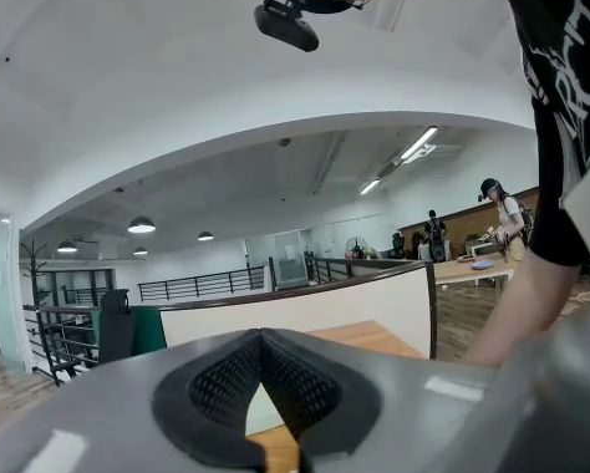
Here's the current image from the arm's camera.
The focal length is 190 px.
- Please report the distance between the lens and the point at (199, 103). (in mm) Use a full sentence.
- Along the camera's viewing axis, the point at (199, 103) is 1170 mm out.
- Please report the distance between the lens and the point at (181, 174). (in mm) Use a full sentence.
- Along the camera's viewing axis, the point at (181, 174) is 3104 mm out.
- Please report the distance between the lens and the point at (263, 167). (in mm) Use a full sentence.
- Along the camera's viewing axis, the point at (263, 167) is 3713 mm out.
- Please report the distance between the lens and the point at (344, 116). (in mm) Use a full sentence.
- Along the camera's viewing axis, the point at (344, 116) is 1259 mm out.
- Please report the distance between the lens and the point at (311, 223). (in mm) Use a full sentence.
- Along the camera's viewing axis, the point at (311, 223) is 5338 mm out.
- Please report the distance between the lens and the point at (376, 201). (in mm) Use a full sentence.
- Along the camera's viewing axis, the point at (376, 201) is 5542 mm out.
